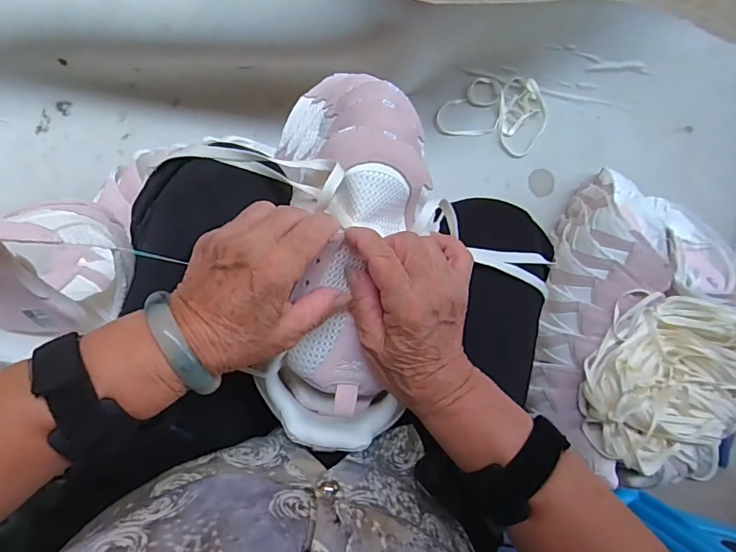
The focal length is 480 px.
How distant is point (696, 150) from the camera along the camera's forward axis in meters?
0.921

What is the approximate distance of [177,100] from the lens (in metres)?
0.789

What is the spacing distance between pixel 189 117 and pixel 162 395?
67.9cm

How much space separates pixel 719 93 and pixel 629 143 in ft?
0.572

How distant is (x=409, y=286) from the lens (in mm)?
300

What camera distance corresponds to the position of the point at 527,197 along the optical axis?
85.1cm

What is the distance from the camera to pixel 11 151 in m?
0.760

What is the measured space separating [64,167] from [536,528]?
0.843 m

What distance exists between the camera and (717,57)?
35.86 inches

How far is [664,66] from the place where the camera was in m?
0.888

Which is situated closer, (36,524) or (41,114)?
(36,524)

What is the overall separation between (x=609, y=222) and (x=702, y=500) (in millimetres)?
611

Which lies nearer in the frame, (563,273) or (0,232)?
(0,232)

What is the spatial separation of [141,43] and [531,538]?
77.7 cm

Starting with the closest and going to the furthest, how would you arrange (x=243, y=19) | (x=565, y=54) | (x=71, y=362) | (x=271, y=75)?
1. (x=71, y=362)
2. (x=243, y=19)
3. (x=271, y=75)
4. (x=565, y=54)

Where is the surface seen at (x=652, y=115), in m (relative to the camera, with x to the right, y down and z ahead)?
(0.527, -0.299, 0.917)

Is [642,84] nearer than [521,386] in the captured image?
No

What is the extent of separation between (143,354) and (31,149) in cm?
72.0

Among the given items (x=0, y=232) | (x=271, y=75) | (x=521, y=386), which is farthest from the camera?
(x=271, y=75)

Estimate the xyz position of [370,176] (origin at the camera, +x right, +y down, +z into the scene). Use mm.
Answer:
(1, -70, 337)

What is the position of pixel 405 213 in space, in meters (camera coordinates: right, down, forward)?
(0.028, -0.048, 0.369)

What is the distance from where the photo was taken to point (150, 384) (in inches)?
9.73

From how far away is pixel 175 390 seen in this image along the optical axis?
25.7cm
